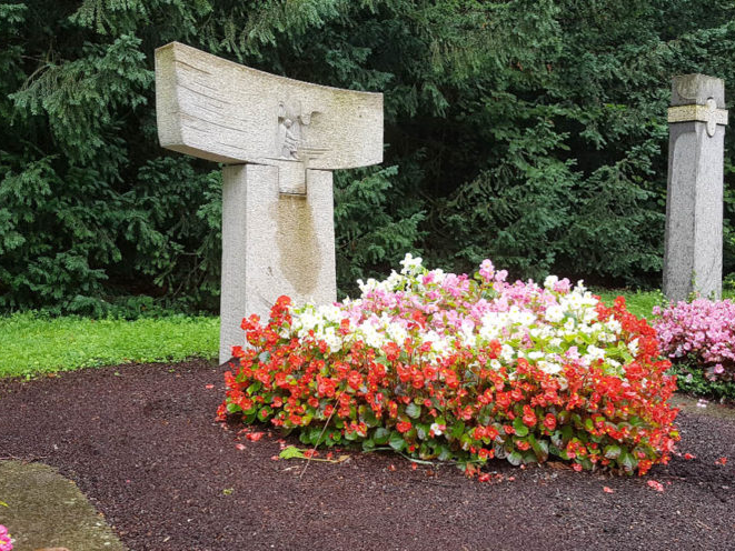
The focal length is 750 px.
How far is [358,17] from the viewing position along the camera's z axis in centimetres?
976

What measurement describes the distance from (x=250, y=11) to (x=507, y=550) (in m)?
6.91

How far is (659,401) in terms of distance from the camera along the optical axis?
11.4ft

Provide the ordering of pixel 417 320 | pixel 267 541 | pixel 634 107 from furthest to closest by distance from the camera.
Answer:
pixel 634 107 > pixel 417 320 > pixel 267 541

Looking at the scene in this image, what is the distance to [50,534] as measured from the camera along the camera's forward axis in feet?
8.46

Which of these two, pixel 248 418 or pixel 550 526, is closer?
pixel 550 526

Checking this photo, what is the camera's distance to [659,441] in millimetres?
3342

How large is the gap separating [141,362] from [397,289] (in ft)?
7.72

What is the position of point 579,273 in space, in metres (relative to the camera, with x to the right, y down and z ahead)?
(3.48, -0.03, 12.22)

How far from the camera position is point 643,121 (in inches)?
442

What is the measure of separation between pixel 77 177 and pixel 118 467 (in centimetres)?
553

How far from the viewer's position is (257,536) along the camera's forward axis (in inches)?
102

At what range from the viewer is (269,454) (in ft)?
11.2

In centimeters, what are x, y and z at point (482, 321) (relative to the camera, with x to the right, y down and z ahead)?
(57, 23, 370)

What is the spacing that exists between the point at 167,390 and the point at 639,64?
950cm

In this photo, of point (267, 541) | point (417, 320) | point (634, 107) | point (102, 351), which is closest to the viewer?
point (267, 541)

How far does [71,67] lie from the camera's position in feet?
24.0

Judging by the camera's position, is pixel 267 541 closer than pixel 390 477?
Yes

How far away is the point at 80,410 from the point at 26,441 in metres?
0.54

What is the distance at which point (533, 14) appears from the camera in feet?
29.4

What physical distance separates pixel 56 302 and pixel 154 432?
207 inches

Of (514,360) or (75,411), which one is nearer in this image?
(514,360)

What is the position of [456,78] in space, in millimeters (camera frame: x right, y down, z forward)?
(1122, -2487, 9414)
